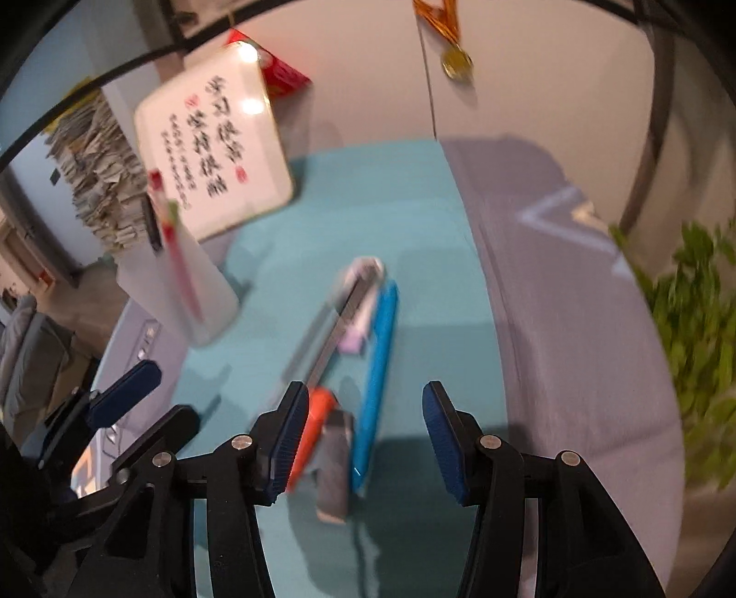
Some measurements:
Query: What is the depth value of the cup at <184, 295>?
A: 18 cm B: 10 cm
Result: A
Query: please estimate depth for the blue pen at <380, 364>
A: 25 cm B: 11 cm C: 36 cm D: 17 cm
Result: D
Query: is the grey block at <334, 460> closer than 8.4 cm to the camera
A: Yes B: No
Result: B
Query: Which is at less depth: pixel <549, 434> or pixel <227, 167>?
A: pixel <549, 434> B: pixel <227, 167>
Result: A
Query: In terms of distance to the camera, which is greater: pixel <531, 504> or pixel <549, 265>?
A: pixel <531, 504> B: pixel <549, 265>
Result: B
